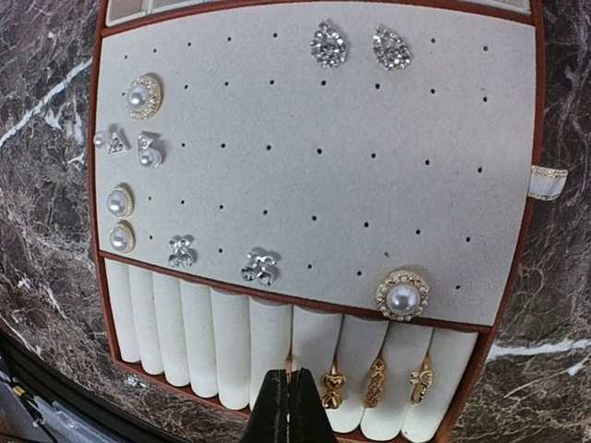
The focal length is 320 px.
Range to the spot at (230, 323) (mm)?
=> 104 millimetres
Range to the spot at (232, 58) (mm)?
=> 84 millimetres
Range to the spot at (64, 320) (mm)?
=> 180 millimetres
